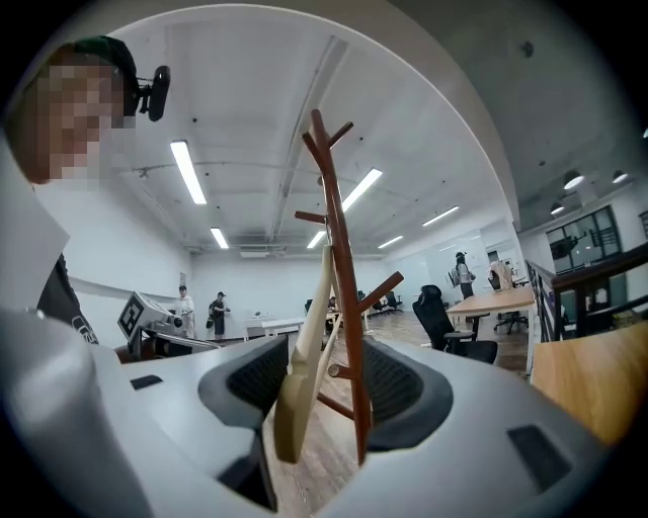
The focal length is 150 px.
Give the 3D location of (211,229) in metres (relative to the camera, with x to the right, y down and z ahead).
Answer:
(-2.476, -0.668, 2.870)

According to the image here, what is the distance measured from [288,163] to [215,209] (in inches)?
85.74

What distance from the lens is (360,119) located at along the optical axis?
6.076ft

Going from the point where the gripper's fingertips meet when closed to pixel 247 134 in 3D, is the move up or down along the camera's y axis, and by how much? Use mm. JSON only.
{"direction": "up", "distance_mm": 1861}

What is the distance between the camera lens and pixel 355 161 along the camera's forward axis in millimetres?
2702

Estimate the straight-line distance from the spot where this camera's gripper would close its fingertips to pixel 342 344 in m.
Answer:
3.76

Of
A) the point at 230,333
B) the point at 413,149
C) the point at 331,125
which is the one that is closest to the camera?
the point at 331,125

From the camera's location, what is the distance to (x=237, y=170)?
90.33 inches

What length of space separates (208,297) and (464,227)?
866.9cm

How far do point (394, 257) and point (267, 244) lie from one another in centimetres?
523.9

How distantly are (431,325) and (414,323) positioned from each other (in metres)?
3.35

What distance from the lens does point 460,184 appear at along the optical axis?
347.4 centimetres

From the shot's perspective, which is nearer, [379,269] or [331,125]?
[331,125]

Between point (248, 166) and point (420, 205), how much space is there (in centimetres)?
523.8

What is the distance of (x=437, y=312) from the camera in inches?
50.70

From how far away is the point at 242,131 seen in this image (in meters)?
1.63

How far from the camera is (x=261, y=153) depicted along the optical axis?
2.08 meters

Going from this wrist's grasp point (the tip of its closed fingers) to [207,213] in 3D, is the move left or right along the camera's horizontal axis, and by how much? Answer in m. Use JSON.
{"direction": "left", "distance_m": 2.844}

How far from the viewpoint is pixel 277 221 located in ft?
13.63

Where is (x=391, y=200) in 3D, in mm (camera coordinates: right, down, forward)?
(1996, -1758, 4189)

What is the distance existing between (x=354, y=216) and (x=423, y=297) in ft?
12.61

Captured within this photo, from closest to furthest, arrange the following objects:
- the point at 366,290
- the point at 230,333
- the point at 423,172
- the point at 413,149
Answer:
the point at 413,149, the point at 423,172, the point at 230,333, the point at 366,290

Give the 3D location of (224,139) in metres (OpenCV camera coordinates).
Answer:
(-1.457, -1.758, 1.644)

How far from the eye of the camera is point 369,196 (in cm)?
384.6

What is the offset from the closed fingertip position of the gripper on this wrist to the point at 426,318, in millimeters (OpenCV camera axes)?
(972, 500, 1129)

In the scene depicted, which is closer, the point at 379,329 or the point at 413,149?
the point at 413,149

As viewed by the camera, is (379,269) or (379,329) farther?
(379,269)
